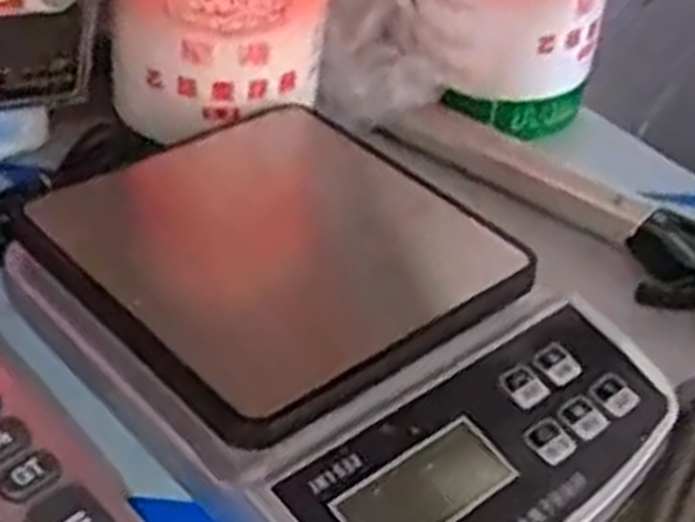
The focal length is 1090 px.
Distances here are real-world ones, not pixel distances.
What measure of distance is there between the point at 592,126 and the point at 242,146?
19.0 centimetres

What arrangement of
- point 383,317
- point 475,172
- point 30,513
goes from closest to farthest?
point 30,513
point 475,172
point 383,317

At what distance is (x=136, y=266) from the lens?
600mm

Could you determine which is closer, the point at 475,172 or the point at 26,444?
the point at 26,444

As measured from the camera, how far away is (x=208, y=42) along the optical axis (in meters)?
0.46

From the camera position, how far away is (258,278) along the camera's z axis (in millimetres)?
601

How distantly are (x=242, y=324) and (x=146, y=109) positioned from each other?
0.16 metres

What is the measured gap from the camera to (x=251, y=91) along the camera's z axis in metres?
0.48

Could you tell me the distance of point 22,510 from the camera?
334mm

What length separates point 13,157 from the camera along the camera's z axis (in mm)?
522

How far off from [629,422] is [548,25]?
0.23 metres

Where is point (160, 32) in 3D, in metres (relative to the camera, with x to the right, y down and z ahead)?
(-0.080, -0.098, 0.464)

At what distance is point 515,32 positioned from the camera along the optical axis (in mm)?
542

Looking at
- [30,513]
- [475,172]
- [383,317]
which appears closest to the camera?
[30,513]

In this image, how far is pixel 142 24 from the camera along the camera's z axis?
469 millimetres

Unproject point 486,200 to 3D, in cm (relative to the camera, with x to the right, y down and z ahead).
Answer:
(6.9, -3.0, 54.0)

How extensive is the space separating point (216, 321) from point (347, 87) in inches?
6.30

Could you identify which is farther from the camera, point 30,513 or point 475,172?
point 475,172

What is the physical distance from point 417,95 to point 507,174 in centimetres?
5.9

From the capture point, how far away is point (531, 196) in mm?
530

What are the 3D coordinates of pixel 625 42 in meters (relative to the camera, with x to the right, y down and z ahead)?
(0.305, -0.240, 1.200)

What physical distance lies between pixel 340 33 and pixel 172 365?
0.23m

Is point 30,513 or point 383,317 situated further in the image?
point 383,317
